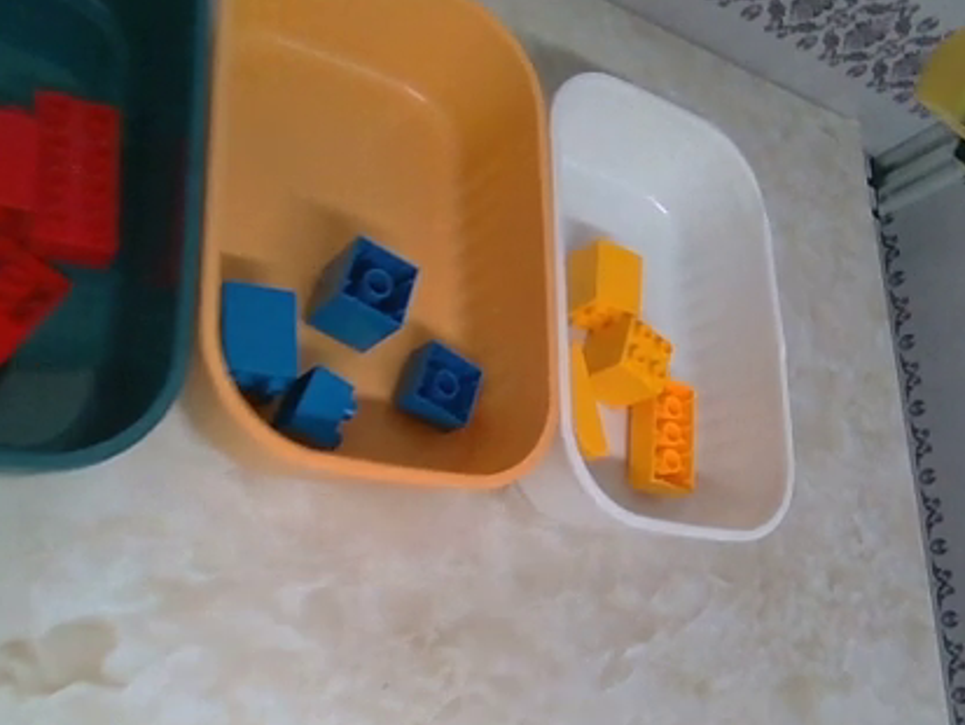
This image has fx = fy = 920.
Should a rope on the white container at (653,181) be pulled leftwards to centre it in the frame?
Yes
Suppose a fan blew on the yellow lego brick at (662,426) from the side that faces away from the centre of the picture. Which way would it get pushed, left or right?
Left
